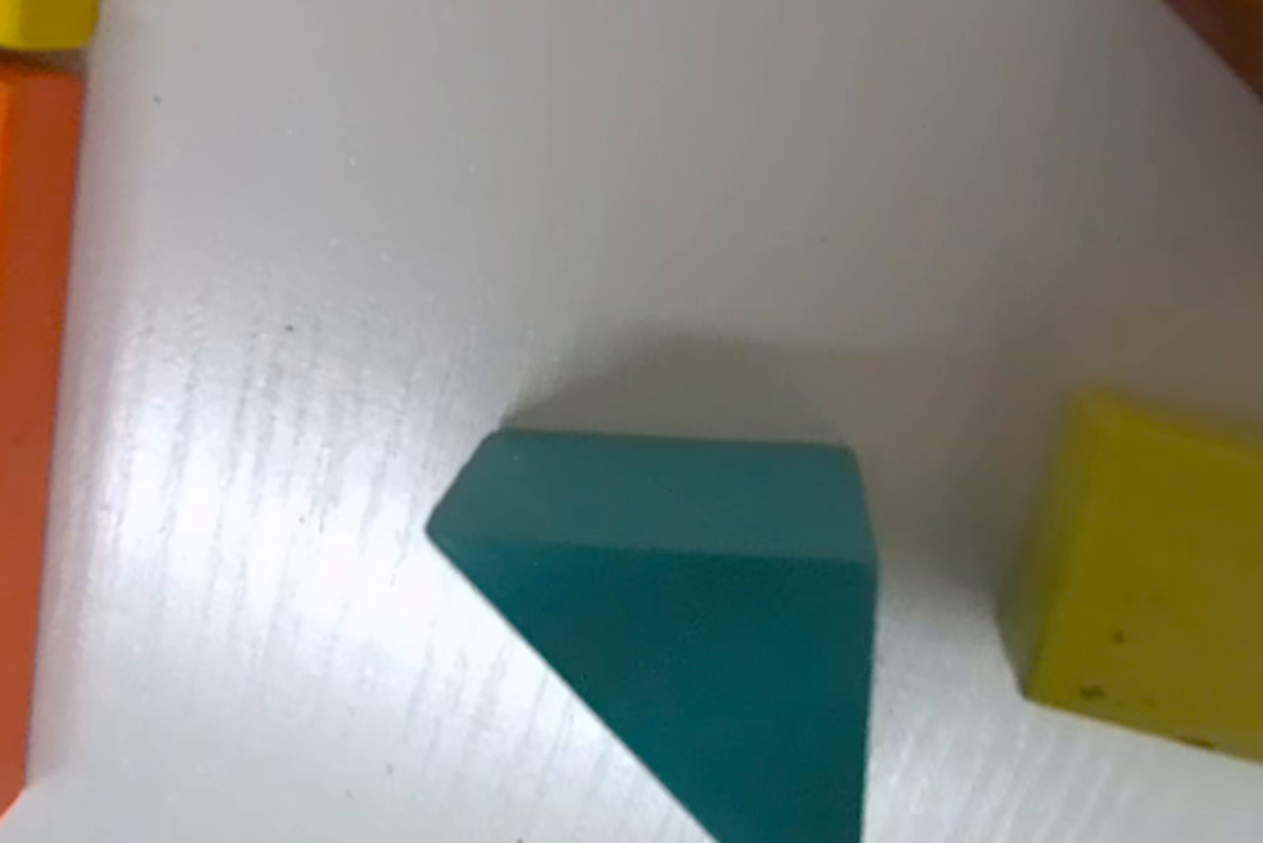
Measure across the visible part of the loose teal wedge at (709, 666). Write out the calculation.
Real span ≈ 3.0 cm
Edges: (625, 747), (866, 518)
Apparent span = √((866 - 625)² + (747 - 518)²) = 332 px
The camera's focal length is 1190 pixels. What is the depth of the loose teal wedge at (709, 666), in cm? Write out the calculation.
Depth = focal length · real span / apparent span = 1190 · 3.0 / 332 = 10.8 cm
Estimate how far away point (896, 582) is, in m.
0.14
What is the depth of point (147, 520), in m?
0.15
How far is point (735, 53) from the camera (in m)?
0.12
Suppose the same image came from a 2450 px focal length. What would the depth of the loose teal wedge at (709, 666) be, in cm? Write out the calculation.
Depth = focal length · real span / apparent span = 2450 · 3.0 / 332 = 22.1 cm
